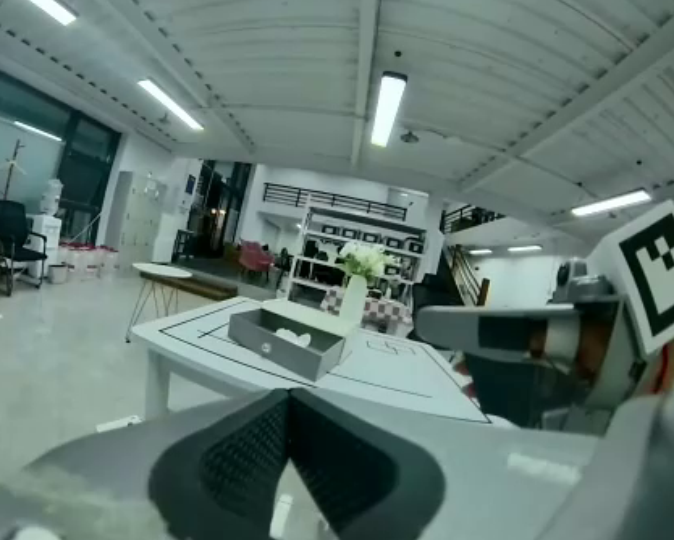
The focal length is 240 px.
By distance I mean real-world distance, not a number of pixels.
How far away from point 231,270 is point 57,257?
128.39 inches

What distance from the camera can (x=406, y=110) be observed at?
7.844 feet

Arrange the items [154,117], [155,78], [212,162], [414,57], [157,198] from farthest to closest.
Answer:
[212,162] → [157,198] → [154,117] → [155,78] → [414,57]

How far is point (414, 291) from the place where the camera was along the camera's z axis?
9.546 feet

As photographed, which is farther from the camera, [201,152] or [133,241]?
[201,152]

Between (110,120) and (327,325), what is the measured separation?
4540 millimetres

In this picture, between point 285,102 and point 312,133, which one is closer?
point 285,102

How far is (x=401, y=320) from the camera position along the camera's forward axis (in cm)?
225.4

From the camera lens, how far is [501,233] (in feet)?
17.03

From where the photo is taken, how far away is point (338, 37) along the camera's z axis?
1506 mm

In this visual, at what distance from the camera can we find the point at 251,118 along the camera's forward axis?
9.598ft

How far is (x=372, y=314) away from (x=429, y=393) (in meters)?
1.87

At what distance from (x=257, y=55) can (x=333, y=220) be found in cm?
241.2

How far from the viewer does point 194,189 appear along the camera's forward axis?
409.5 centimetres

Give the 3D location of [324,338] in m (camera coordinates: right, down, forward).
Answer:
(-0.026, 0.157, 0.551)

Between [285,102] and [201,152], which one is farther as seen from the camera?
[201,152]

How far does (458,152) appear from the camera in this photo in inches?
118.88

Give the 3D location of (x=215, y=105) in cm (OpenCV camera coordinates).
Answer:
(-144.7, -212.2, 246.0)

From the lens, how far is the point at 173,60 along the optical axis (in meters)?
1.55

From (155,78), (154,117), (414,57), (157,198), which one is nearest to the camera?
(414,57)

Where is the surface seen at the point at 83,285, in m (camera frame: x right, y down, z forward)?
(-3.193, 0.243, 2.063)

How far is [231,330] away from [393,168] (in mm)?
3971

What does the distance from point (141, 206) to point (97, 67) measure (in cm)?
230.3
